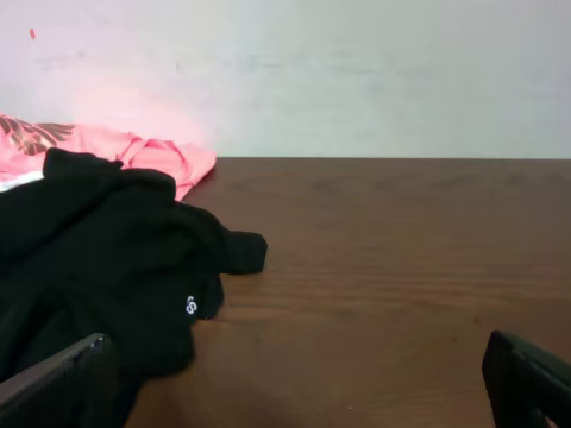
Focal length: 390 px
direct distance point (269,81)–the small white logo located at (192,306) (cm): 38
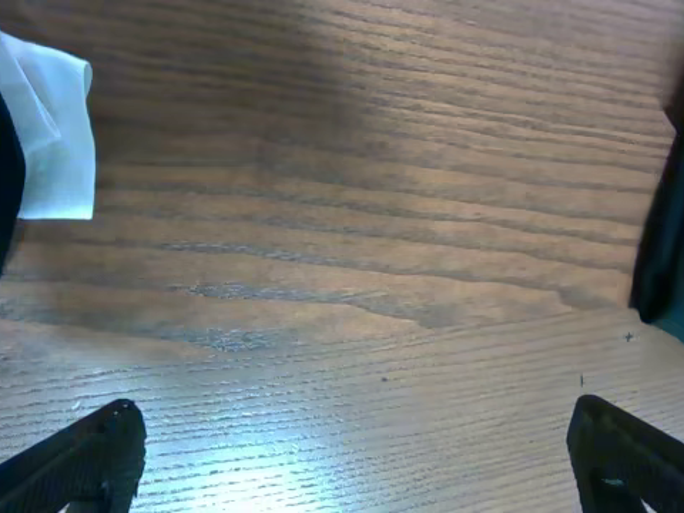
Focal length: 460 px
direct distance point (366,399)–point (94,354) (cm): 11
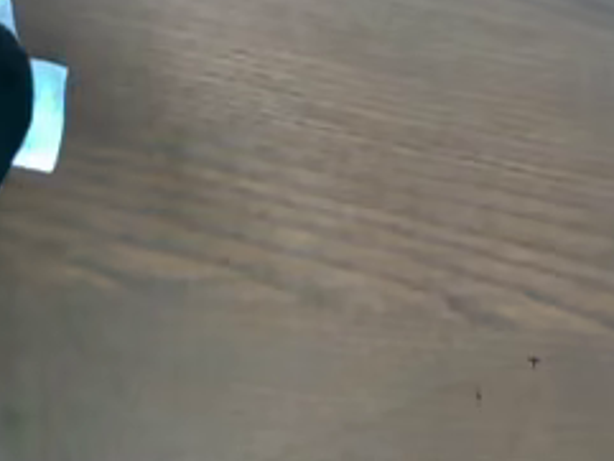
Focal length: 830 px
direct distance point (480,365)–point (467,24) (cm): 20
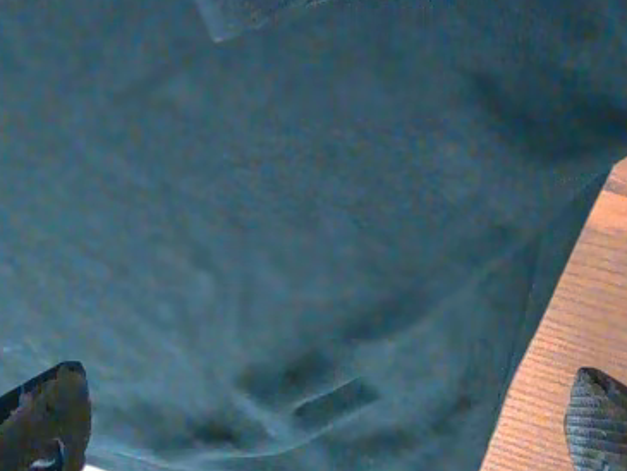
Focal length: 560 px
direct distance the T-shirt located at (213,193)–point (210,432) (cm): 14
